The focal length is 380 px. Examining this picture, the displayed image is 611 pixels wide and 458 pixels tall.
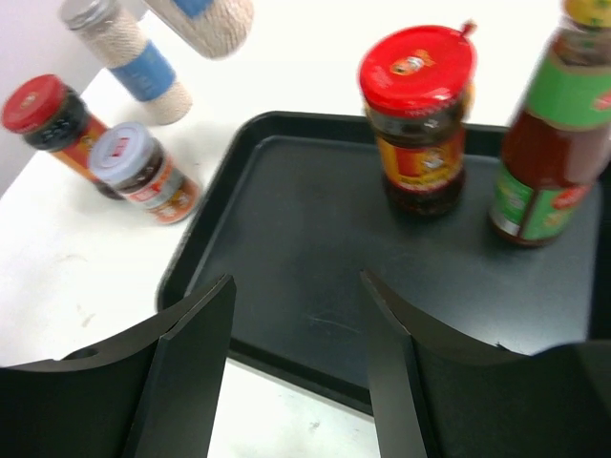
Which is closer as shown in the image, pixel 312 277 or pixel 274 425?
pixel 274 425

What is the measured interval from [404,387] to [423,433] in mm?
12

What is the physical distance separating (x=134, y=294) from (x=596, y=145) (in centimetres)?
38.4

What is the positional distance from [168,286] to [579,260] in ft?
1.082

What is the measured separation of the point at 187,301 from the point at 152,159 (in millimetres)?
260

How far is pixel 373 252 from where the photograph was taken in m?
0.314

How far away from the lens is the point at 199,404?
0.335 ft

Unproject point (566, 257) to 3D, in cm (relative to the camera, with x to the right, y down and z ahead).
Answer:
(18.6, 1.8, 26.6)

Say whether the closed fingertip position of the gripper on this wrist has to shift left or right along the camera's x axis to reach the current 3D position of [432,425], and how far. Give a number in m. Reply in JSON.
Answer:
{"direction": "right", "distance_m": 0.026}

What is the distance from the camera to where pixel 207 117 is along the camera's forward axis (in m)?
0.460

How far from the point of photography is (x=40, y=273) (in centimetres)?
43.3

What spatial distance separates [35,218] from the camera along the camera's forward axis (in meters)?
0.481

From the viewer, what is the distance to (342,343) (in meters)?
0.289

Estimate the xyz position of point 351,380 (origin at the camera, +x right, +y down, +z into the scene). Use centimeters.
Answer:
(3.3, 10.9, 27.5)

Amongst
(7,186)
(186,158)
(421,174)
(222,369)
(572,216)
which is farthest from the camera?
(7,186)

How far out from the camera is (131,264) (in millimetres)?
394

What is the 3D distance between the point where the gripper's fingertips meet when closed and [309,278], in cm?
17.4

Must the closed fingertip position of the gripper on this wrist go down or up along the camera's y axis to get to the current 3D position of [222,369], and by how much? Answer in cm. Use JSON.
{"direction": "down", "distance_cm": 2.9}

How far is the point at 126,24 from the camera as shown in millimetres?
381

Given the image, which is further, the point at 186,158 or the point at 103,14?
the point at 186,158

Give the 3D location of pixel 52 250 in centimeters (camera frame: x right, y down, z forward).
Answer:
(-30.5, 2.2, 44.4)

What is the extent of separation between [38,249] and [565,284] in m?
0.543

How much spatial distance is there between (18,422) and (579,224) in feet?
1.079

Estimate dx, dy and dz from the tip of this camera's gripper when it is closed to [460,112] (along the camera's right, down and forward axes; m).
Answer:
(0.091, -0.087, 0.061)

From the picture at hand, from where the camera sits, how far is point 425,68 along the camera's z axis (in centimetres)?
20.6

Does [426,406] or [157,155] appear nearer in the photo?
[426,406]

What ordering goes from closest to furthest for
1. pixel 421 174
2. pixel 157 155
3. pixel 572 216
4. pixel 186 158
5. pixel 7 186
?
pixel 421 174
pixel 572 216
pixel 157 155
pixel 186 158
pixel 7 186
